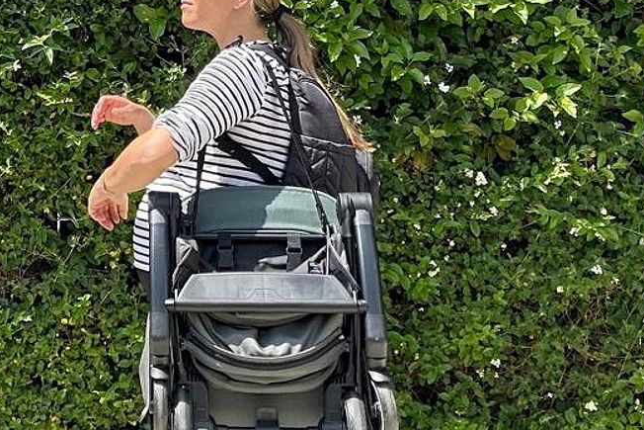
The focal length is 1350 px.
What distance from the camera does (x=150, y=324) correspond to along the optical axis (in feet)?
9.68

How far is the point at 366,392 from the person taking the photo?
3022 millimetres

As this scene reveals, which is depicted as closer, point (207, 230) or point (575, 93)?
point (207, 230)

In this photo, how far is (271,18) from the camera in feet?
11.3

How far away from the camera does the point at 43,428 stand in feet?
13.9

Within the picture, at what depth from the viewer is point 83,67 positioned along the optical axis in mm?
4101

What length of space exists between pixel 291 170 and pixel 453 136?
101 cm

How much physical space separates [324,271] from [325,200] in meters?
0.22

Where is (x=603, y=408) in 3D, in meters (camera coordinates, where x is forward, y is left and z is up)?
(4.35, -0.91, -0.62)

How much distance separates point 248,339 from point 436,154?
148 cm

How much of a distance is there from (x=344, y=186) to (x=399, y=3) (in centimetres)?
97

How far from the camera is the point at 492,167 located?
14.0 feet

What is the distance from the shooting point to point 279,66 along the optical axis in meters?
3.28

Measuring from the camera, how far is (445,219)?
4.21 metres

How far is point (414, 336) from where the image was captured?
14.0ft

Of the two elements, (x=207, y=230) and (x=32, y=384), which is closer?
(x=207, y=230)

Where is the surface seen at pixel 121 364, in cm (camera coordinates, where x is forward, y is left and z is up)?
(423, 62, -47)

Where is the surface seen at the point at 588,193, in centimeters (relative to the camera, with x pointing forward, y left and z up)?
(423, -84, 7)

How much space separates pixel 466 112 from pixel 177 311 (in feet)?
5.11

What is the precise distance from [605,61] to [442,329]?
3.21 feet
